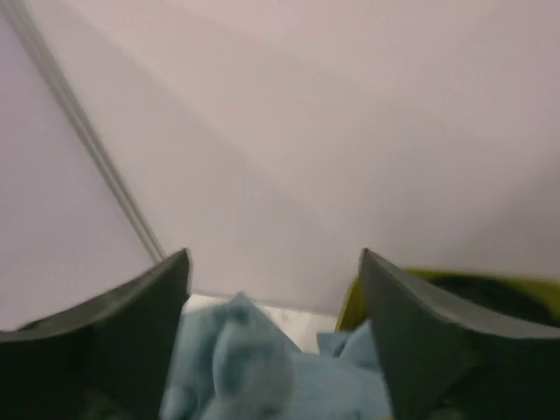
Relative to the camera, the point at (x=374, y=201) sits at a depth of 609 millimetres.
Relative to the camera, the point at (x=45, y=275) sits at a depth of 711 millimetres.
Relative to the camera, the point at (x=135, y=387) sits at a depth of 91 millimetres.
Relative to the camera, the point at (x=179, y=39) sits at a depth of 545 millimetres.
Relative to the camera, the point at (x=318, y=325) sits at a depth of 767 millimetres.
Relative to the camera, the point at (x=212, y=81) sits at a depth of 571 millimetres.
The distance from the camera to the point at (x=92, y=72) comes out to 655 millimetres.
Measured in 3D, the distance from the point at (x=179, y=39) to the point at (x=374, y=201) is 423 millimetres.
